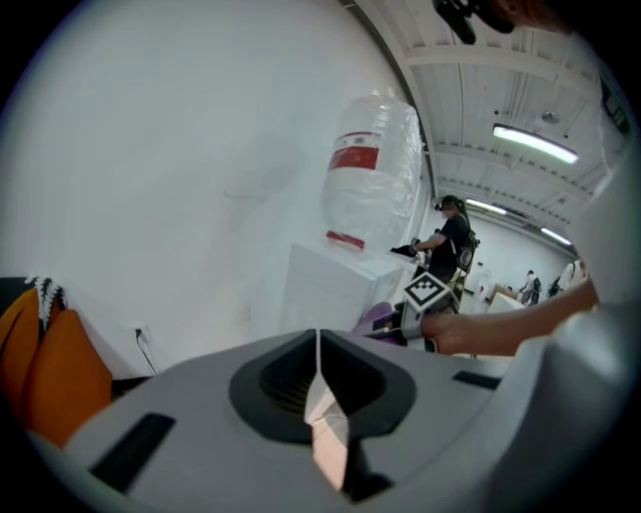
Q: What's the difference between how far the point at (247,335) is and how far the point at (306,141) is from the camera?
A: 4.6 inches.
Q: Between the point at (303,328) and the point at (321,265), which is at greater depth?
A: The point at (303,328).
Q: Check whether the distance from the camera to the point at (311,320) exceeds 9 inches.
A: Yep.
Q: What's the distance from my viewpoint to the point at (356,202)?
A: 13.6 inches.
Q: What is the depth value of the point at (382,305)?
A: 11.9 inches.
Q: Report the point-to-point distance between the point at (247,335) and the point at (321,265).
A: 27.4 inches.
